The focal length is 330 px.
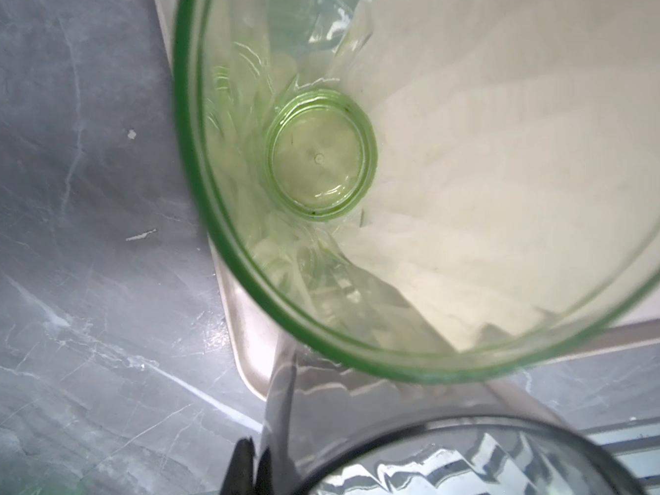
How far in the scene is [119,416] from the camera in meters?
0.190

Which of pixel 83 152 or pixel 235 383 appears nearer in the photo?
pixel 83 152

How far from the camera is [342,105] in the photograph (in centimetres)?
18.5

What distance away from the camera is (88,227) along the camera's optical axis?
16.9cm

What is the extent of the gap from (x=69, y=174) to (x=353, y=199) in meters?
0.159

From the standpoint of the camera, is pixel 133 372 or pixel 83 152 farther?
pixel 133 372

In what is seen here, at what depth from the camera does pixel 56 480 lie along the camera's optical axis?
0.617 feet

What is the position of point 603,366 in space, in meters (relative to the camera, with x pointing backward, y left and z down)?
(-0.246, -0.170, 0.073)

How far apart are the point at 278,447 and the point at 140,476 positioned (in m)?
0.192

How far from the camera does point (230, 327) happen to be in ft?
0.622

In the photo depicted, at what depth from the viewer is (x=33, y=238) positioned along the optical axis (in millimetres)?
164

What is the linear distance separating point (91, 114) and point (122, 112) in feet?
0.054

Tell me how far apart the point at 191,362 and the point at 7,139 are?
6.17 inches

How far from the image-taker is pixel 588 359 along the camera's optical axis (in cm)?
24.3

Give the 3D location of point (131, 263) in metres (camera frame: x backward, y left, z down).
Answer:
(-0.177, 0.117, 0.009)

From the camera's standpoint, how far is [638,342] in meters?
0.238

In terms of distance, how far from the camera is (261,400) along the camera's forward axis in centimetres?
20.6

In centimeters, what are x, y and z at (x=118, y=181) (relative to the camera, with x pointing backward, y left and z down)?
(-16.9, 11.9, -3.5)

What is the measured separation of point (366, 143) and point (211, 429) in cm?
19.1
